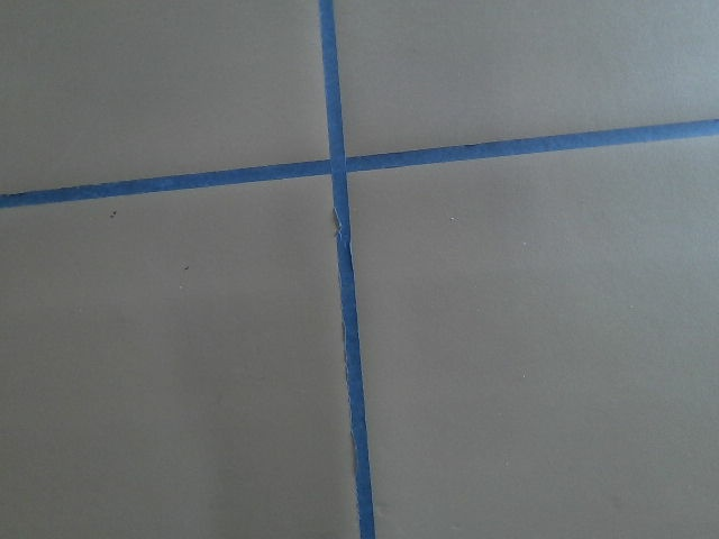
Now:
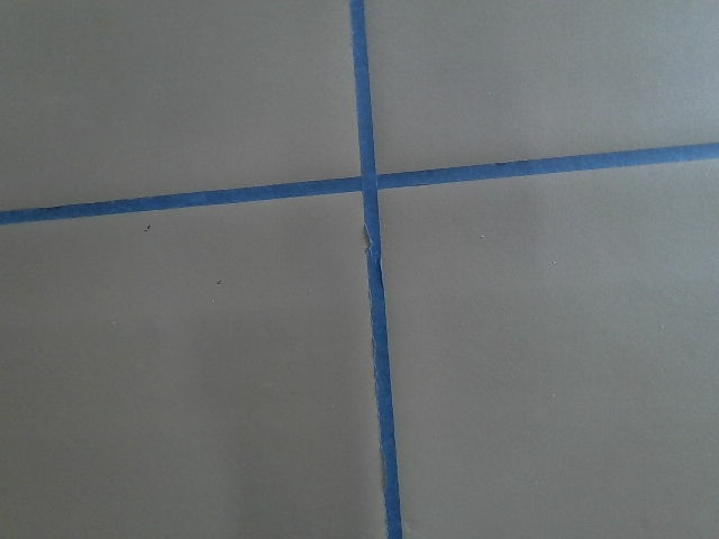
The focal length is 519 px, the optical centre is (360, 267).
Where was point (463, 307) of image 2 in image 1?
[433, 290]
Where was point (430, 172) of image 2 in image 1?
[399, 154]
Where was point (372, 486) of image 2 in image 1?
[343, 471]
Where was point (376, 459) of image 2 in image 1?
[348, 444]
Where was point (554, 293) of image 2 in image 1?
[524, 275]
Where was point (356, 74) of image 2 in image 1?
[324, 56]
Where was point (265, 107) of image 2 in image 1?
[232, 89]
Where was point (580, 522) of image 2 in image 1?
[551, 503]
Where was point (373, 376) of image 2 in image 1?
[344, 361]
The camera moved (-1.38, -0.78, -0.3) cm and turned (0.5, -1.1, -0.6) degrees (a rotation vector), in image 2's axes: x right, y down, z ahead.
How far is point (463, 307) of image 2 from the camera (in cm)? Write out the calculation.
Same point in image 1: (433, 290)
Lens distortion: small
Corrected for the turn = (433, 290) rotated by (-0.5, 1.1, 0.6) degrees = (443, 295)
Disparity in x = 443 - 463 = -20 px
Pixels from centre = 443 - 360 = 83 px
Depth = (focal length * move right - pixels from centre * move ahead) / disparity = (519 * (-1.38) - 83 * (-0.3)) / (-20) = (-716.22 - (-24.9)) / (-20) = -691.32 / (-20) = 34.6 cm
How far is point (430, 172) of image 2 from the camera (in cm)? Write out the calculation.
Same point in image 1: (399, 154)
Lens distortion: small
Corrected for the turn = (399, 154) rotated by (-0.5, 1.1, 0.6) degrees = (410, 159)
Disparity in x = 410 - 430 = -20 px
Pixels from centre = 410 - 360 = 50 px
Depth = (focal length * move right - pixels from centre * move ahead) / disparity = (519 * (-1.38) - 50 * (-0.3)) / (-20) = (-716.22 - (-15)) / (-20) = -701.22 / (-20) = 35.1 cm
